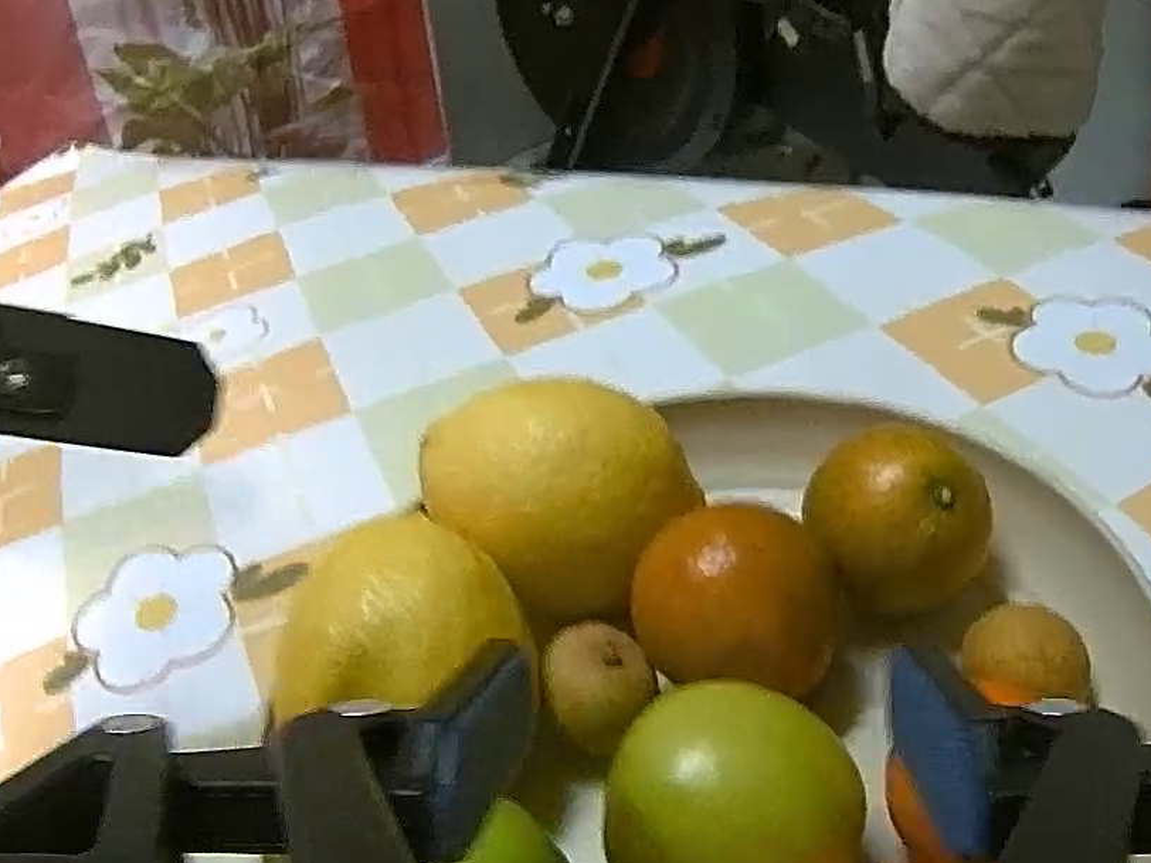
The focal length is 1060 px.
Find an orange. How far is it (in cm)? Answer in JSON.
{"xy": [730, 594], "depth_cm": 20.7}
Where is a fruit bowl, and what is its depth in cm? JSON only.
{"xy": [754, 447], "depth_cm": 27.6}
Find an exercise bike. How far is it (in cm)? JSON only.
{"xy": [683, 19], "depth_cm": 116.7}
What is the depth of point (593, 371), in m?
0.340
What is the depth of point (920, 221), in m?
0.402
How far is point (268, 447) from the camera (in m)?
0.325
